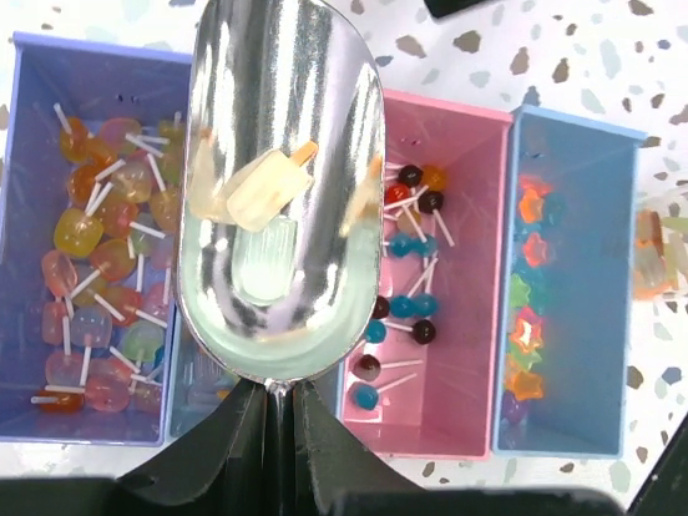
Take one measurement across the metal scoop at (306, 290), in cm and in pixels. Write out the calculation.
Actual span ≈ 5.4 cm
Endpoints: (177, 283), (376, 295)
Span in the image = √((376 − 177)² + (295 − 283)²) = 199 px
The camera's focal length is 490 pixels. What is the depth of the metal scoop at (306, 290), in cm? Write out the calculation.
Depth = focal length × actual span ÷ span in the image = 490 × 5.4 ÷ 199 = 13.3 cm
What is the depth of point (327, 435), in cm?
9.9
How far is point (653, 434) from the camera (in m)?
0.324
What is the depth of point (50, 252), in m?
0.239
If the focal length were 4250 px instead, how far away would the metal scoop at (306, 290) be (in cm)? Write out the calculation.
Depth = focal length × actual span ÷ span in the image = 4250 × 5.4 ÷ 199 = 115.3 cm
